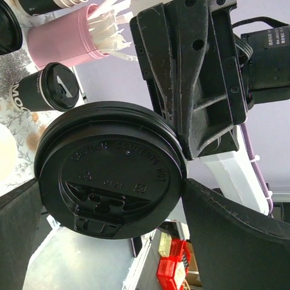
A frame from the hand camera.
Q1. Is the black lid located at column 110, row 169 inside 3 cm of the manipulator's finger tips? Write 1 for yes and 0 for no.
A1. 1

